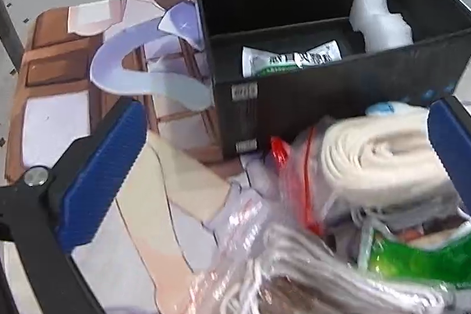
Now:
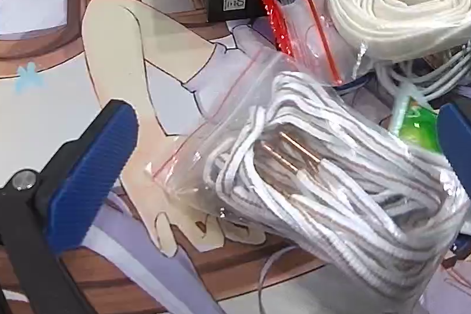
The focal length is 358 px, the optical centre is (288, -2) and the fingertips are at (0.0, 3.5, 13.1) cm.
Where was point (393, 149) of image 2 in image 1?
[370, 290]
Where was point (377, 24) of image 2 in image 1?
[361, 178]
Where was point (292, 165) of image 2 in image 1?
[289, 307]
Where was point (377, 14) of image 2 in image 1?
[363, 166]
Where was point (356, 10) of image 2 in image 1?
[344, 164]
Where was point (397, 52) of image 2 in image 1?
[374, 202]
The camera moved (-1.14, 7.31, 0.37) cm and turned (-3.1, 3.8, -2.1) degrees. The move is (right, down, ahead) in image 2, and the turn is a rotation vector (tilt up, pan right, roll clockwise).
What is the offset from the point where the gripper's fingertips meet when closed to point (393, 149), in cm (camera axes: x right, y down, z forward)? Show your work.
Match in image 1: (370, 290)
Lens distortion: too large to triangulate
Depth by eye: about 11.7 cm
Right of the camera: about 3.8 cm
Down from the camera: about 5.4 cm
From the fingertips = (right, down, depth) - fingertips = (3.8, 5.4, 11.7) - (0.0, 3.5, 13.1) = (3.8, 1.9, -1.4) cm
Between the fingers? maybe
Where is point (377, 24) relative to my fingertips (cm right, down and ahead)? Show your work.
Match in image 1: (361, 178)
Lens distortion: too large to triangulate
Depth by eye: about 15.3 cm
Right of the camera = (x - centre x) * depth / focal length = (377 - 288) * 15.3 / 358 = 3.8 cm
Down from the camera = (y - centre y) * depth / focal length = (24 - (-2)) * 15.3 / 358 = 1.1 cm
From the fingertips = (right, down, depth) - fingertips = (3.8, 1.1, 15.3) - (0.0, 3.5, 13.1) = (3.8, -2.4, 2.2) cm
Between the fingers? no
